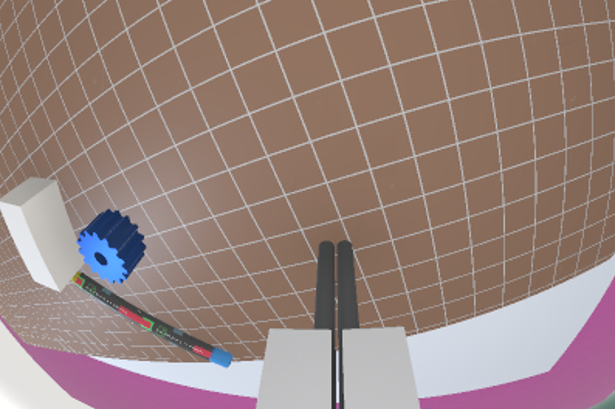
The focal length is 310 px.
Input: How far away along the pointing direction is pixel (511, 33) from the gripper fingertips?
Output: 0.006 meters
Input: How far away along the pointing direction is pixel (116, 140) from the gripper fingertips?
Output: 0.010 meters
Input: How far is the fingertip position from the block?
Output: 0.155 meters
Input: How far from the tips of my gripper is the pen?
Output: 0.131 meters
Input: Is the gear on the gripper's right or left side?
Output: Left
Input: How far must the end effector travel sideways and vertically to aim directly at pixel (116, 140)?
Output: 0.095 meters to the left / 0.052 meters up
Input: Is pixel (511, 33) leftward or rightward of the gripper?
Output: Right
